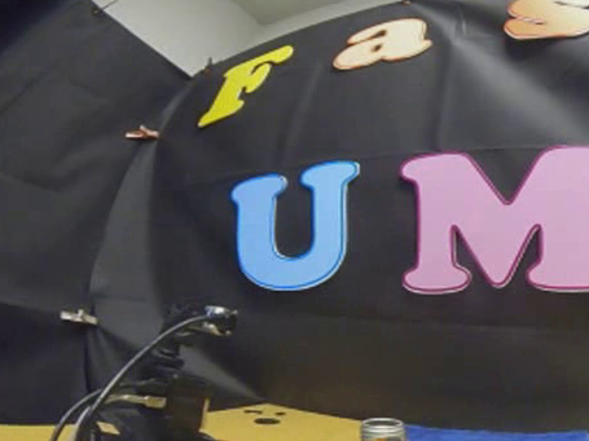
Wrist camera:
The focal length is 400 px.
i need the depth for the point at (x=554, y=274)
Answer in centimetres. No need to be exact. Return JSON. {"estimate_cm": 48}
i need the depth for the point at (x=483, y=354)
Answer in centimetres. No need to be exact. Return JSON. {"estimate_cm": 54}
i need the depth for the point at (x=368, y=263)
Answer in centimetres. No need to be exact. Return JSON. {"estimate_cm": 70}
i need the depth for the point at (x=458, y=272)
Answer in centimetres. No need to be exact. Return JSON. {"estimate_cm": 59}
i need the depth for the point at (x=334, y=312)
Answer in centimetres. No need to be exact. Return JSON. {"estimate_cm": 73}
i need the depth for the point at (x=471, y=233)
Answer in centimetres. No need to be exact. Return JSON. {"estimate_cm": 58}
